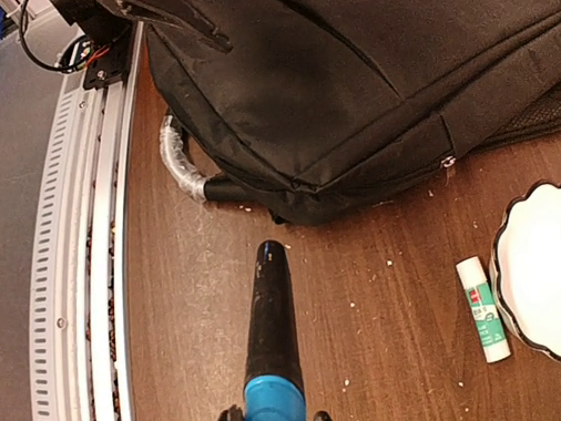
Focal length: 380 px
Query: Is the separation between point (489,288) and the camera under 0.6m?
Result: Yes
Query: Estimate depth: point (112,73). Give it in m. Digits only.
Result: 0.432
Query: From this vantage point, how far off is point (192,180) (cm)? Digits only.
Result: 34.0
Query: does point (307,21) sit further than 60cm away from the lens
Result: No
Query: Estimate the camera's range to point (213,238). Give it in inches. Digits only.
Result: 12.9
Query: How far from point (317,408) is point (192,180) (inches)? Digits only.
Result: 8.9
